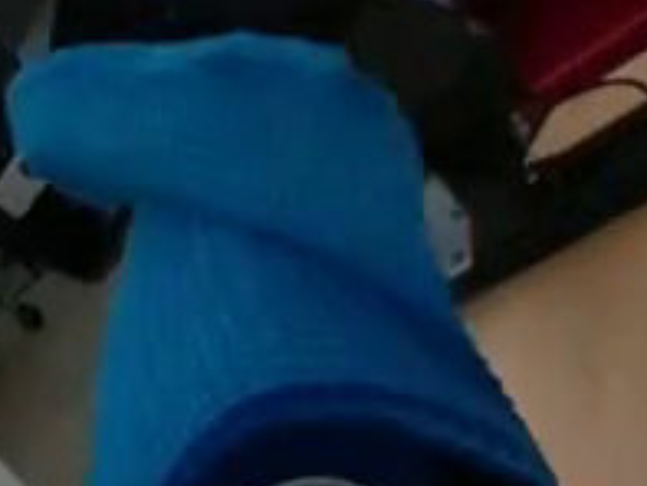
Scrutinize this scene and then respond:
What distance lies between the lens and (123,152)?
135 mm

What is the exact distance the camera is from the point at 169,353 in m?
0.106

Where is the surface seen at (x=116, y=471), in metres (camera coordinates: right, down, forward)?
(-0.020, 0.021, 0.099)

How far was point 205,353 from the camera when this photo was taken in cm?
10.2

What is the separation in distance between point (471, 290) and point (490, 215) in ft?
0.160

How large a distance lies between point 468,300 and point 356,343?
567mm

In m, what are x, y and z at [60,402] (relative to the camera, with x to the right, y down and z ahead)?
(-0.836, 0.506, 3.333)

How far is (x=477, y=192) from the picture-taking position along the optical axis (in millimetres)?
646

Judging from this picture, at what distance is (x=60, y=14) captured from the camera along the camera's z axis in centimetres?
18.8

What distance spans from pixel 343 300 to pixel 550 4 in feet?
6.174

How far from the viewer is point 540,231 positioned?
2.081 feet

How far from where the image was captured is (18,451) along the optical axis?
10.630 feet

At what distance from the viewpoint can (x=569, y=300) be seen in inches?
23.30

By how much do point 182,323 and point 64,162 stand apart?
0.039m

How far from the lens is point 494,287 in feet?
2.137

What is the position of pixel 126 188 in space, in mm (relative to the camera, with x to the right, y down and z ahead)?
(-25, -7, 137)
